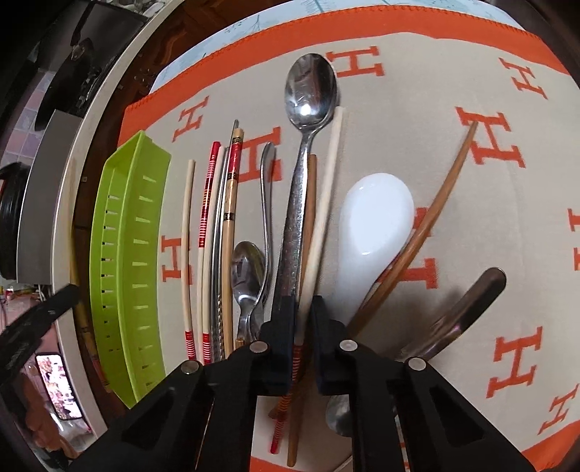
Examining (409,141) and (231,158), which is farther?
(231,158)

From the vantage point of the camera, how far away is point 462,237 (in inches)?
3.95

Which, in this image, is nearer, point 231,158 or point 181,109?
point 231,158

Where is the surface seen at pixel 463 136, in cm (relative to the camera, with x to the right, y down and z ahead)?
(10.4, -7.2, 10.0)

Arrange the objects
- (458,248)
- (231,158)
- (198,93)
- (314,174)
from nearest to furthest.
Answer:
1. (458,248)
2. (314,174)
3. (231,158)
4. (198,93)

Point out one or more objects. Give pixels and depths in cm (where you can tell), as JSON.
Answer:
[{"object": "white ceramic spoon", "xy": [373, 214], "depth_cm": 10.6}, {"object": "orange-bordered cloth", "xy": [471, 72]}, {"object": "large metal spoon", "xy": [310, 87], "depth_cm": 12.0}, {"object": "curved-looking brown chopstick", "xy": [431, 218], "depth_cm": 10.4}, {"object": "small metal spoon", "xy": [248, 265], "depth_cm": 13.4}, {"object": "tray", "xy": [126, 235], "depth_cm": 15.1}]

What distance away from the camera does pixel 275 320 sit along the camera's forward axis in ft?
0.316

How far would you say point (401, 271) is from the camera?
10.7cm

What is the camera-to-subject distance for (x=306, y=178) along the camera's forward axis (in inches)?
5.27

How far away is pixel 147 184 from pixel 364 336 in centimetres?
22.1

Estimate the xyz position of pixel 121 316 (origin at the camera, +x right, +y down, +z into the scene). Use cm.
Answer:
(-15.7, 5.9, 14.2)

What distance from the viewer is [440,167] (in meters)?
0.106

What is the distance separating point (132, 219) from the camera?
0.513 ft

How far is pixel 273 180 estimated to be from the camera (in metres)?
0.144

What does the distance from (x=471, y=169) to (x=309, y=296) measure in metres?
0.126

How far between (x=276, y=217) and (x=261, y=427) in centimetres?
16.5

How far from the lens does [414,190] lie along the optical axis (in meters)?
0.112

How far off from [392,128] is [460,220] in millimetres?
70
